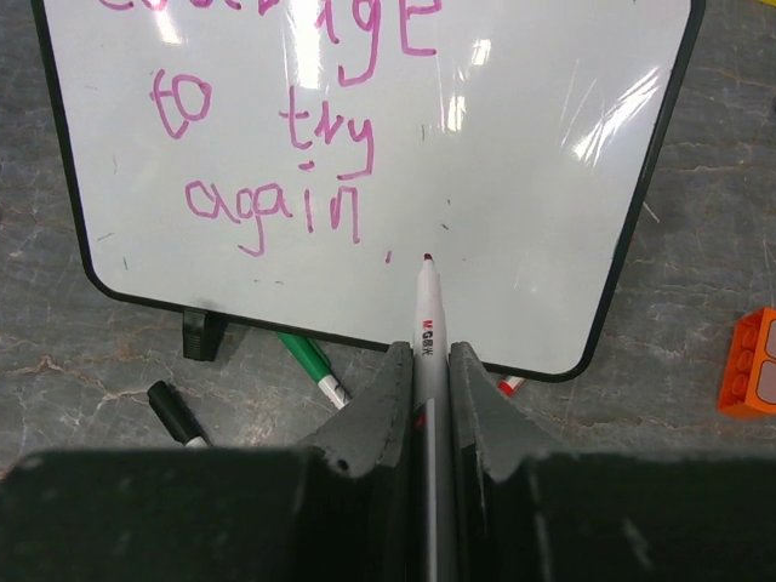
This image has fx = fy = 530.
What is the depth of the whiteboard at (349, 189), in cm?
27.2
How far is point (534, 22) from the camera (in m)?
0.22
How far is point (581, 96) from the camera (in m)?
0.23
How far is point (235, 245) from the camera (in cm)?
28.3
